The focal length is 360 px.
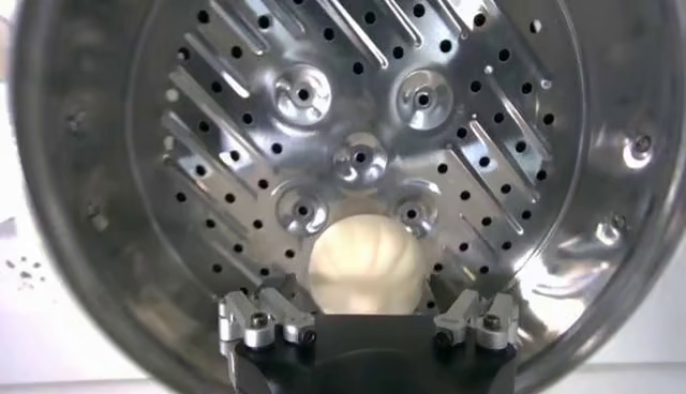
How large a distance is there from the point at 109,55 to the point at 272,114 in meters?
0.087

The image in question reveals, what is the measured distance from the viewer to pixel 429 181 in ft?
0.760

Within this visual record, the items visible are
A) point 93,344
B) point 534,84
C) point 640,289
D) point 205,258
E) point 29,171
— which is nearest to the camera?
point 29,171

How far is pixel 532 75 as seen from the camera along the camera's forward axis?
0.687ft

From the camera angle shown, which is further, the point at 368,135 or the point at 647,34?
the point at 368,135

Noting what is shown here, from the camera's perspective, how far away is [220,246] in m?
0.246

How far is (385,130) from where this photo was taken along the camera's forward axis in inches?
8.68

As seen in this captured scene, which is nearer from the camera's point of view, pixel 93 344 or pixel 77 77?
pixel 77 77

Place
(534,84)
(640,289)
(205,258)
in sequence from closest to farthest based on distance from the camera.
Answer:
(640,289) → (534,84) → (205,258)

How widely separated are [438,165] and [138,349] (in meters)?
0.200

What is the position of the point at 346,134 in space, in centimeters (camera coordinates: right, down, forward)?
(0.0, -4.2, 22.2)

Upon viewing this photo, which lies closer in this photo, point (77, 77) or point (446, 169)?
point (77, 77)

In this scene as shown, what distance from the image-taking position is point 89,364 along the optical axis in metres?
0.455

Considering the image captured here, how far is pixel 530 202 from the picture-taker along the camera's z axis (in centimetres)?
23.5

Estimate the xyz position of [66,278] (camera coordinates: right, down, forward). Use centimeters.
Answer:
(-13.2, 3.7, 16.5)

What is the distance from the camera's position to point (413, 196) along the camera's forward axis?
9.26 inches

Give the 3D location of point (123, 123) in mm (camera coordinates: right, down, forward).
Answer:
(-128, -45, 202)

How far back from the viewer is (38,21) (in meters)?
0.134

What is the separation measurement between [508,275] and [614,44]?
0.152 metres

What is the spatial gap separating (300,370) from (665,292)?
52.6cm

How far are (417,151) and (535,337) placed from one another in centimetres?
12.8

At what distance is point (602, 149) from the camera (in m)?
0.208

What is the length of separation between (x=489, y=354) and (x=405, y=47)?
0.165m
